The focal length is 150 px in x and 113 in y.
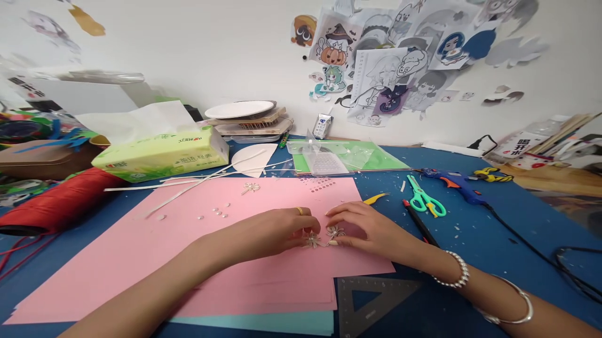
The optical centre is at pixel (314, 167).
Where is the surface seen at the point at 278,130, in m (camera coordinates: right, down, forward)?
(-0.099, -0.135, 0.415)

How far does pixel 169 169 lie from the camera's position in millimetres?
289

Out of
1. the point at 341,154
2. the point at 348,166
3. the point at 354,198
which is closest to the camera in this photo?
the point at 354,198

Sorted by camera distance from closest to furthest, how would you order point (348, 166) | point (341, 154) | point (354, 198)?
1. point (354, 198)
2. point (348, 166)
3. point (341, 154)

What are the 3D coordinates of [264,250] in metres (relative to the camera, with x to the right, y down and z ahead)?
(-0.048, 0.107, 0.144)

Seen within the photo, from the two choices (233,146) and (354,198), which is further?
(233,146)

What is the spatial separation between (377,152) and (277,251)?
0.417 m

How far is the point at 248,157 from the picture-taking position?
36.5cm

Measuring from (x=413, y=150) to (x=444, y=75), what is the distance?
28.4cm

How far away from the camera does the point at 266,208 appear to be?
25.7 centimetres

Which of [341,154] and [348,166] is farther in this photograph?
[341,154]

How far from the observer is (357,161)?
1.240 feet

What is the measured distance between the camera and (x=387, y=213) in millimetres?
270

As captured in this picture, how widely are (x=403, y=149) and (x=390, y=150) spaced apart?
43 mm

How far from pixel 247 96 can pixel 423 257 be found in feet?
2.720

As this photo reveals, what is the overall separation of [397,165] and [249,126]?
0.441 m

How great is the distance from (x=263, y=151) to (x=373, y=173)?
11.38 inches

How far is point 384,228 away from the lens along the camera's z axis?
17.7cm

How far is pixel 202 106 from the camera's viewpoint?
574 mm

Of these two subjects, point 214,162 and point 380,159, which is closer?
point 214,162

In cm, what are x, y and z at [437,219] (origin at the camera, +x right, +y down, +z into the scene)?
(22.6, 13.0, 27.3)

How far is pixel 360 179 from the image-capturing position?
0.341 meters

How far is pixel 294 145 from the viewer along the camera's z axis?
0.426 m
